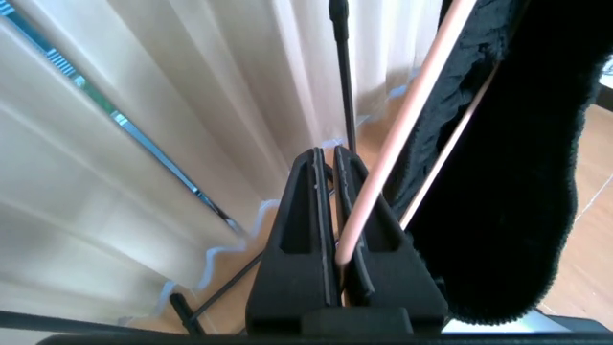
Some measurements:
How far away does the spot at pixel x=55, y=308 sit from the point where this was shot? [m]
0.845
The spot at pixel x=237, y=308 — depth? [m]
1.136
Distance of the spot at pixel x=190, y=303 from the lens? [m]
1.179
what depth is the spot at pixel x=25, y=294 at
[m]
0.753
